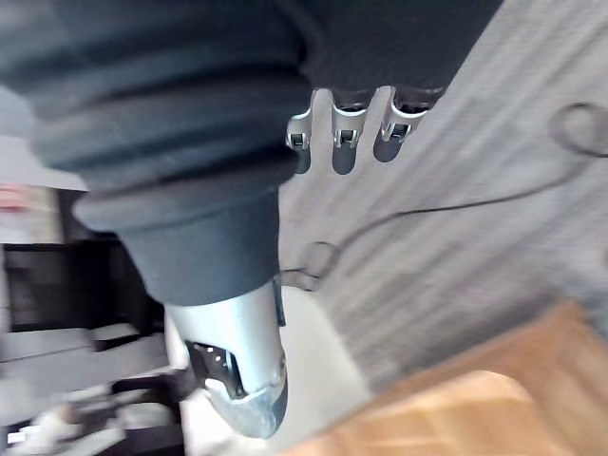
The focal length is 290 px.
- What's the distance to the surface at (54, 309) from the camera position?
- approximately 143.8 cm
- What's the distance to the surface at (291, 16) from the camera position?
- approximately 4.6 cm
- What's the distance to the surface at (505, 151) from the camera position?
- approximately 53.6 cm
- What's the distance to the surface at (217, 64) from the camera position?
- approximately 4.2 cm
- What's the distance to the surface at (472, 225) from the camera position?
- approximately 58.4 cm
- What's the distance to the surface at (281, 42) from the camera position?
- approximately 4.7 cm
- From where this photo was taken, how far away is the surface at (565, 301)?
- approximately 47.6 cm
